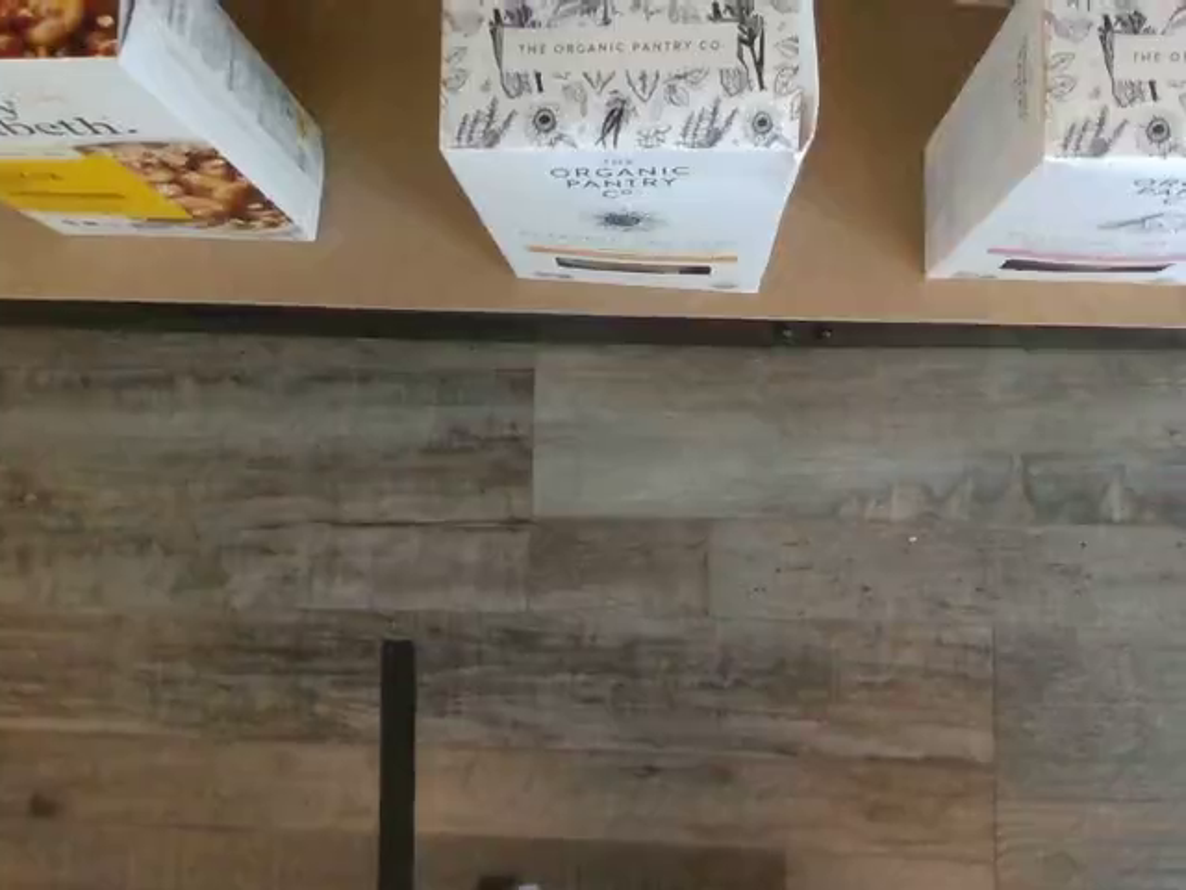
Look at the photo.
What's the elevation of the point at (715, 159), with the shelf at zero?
17.4 centimetres
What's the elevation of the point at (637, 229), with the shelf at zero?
10.4 centimetres
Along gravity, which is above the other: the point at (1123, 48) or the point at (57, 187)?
the point at (1123, 48)
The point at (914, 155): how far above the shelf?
0.0 centimetres
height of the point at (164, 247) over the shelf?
0.0 centimetres
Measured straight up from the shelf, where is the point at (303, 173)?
2.9 centimetres
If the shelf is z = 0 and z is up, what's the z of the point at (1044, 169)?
17.2 centimetres
